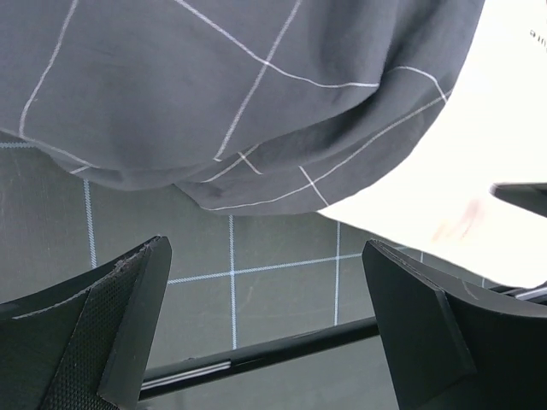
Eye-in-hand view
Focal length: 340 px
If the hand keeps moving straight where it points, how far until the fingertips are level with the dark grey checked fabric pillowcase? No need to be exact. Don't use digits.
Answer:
seven centimetres
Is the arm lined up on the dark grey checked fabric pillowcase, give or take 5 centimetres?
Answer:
yes
